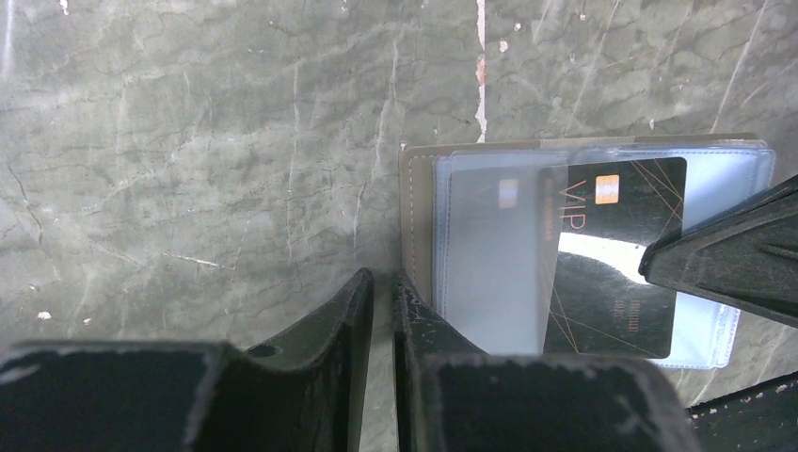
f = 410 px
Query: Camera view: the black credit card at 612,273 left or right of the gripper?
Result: right
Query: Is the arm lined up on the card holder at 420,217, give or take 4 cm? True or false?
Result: true
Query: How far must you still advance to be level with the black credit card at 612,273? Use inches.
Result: 0.3 in
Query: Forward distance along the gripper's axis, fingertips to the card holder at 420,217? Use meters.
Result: 0.020 m
